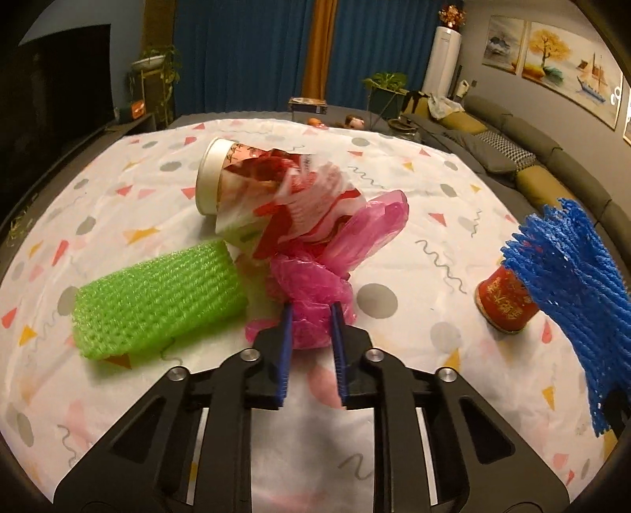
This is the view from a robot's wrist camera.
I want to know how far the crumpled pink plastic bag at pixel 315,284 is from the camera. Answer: about 120 mm
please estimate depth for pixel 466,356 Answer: about 139 mm
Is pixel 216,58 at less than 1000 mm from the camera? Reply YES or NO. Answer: NO
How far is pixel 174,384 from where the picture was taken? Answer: about 59 mm
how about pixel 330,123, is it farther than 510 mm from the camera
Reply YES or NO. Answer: YES
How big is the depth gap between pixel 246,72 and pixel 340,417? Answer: about 2107 mm
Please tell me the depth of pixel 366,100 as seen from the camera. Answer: about 2644 mm
